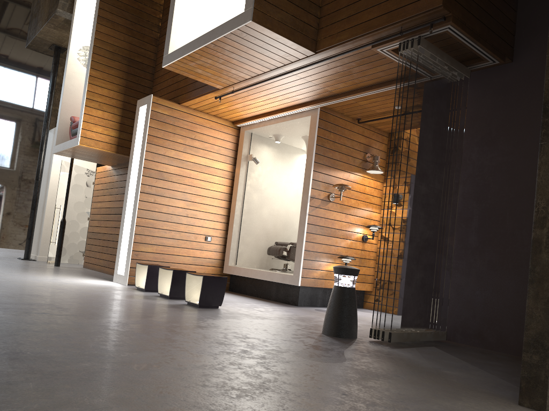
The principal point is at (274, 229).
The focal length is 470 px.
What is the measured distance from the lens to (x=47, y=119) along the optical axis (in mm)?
11175

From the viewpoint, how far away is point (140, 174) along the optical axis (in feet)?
24.8

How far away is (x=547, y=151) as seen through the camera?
2799 millimetres

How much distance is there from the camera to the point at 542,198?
2.79m

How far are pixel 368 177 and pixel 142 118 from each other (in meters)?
3.85

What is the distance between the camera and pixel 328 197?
7332 millimetres

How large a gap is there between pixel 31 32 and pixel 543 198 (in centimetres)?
1200

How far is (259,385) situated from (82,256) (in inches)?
398

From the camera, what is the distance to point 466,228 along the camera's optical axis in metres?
5.25

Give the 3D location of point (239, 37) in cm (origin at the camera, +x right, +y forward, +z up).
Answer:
(-38, 525, 212)

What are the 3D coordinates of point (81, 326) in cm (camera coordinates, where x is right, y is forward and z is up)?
(-147, 361, -74)

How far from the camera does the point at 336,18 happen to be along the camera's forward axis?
206 inches

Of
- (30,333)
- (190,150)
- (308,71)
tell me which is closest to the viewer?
(30,333)

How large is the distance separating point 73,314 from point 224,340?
56.2 inches

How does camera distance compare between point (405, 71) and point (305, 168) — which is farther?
point (305, 168)

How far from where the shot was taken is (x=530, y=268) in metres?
2.79

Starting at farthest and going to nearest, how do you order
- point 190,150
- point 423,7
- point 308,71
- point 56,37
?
point 56,37
point 190,150
point 308,71
point 423,7

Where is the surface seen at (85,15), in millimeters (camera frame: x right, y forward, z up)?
(-3778, 9492, 4284)

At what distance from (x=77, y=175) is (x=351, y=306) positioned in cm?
863

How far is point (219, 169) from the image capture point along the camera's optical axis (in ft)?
27.8

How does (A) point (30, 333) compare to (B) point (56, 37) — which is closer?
(A) point (30, 333)

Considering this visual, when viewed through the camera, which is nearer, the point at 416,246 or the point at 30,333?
the point at 30,333

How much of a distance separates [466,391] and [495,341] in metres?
2.20
